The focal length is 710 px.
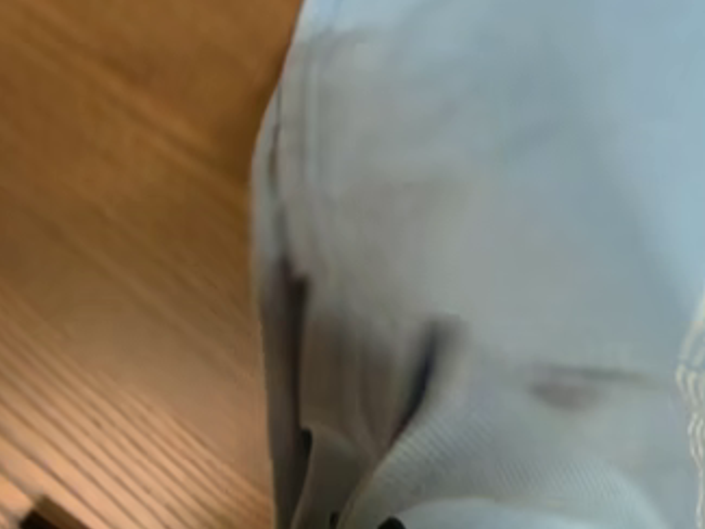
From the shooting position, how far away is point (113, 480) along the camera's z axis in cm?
36.0

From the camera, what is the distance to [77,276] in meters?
0.349

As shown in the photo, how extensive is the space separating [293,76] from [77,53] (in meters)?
0.103

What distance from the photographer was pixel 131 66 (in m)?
0.341

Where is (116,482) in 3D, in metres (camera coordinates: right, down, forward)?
(-0.123, 0.113, 0.360)

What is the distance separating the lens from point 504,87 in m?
0.345

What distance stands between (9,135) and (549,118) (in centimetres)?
26.1

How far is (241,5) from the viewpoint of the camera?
1.118 feet

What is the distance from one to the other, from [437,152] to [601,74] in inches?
3.49

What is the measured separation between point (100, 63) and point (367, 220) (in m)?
0.147

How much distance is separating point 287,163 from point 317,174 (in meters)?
0.016

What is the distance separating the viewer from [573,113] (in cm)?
34.6

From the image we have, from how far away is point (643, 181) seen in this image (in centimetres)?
35.0

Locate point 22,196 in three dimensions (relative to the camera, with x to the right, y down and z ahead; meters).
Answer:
(-0.160, -0.033, 0.344)

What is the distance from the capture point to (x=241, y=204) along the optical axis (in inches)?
13.78

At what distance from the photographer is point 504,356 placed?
34.9cm

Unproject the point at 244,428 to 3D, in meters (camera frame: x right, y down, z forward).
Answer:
(-0.056, 0.085, 0.362)

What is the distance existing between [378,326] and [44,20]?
21.4cm
